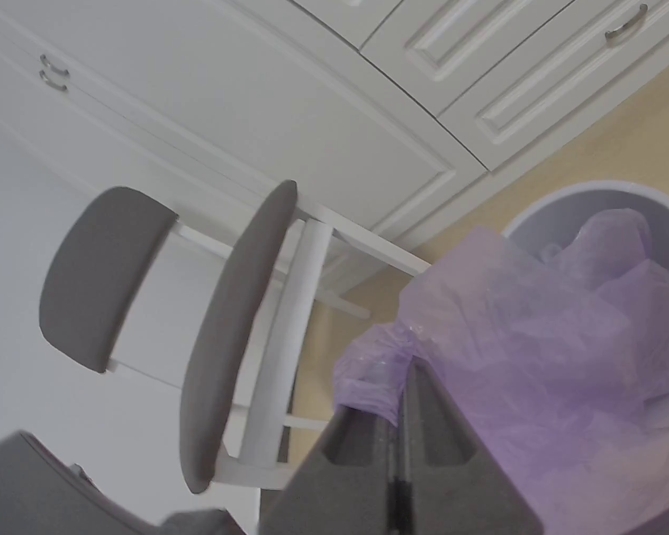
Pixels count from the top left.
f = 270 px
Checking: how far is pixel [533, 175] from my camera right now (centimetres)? 47.6cm.
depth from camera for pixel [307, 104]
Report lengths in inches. 17.4in.
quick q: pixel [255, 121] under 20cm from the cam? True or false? False.
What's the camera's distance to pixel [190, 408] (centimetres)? 26.0cm.
